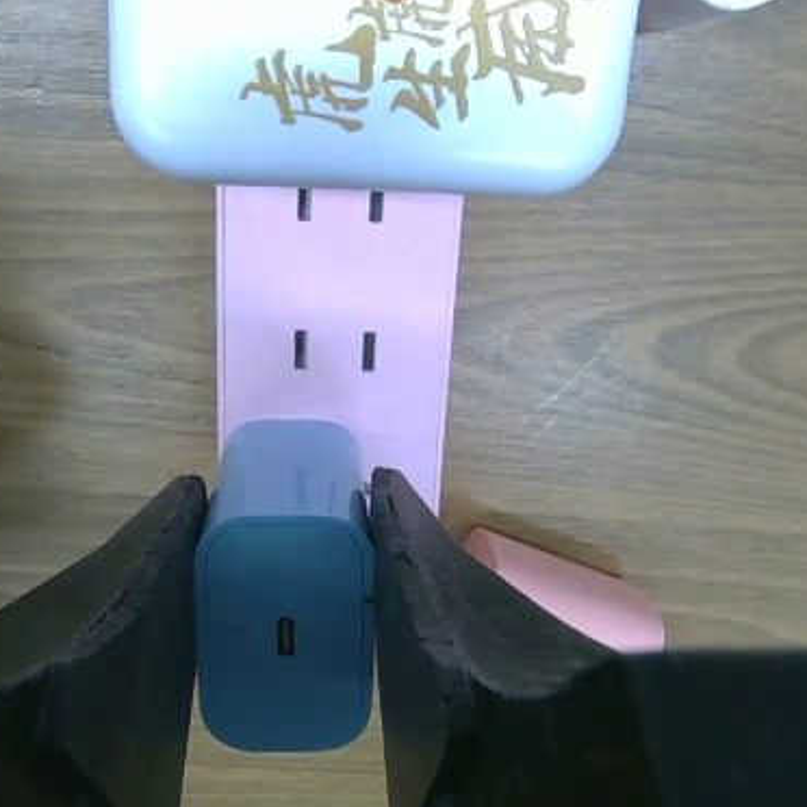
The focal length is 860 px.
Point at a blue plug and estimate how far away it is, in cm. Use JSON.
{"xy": [283, 562], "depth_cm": 12.7}
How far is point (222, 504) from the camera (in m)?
0.131
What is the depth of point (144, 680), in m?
0.099
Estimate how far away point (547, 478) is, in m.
0.198
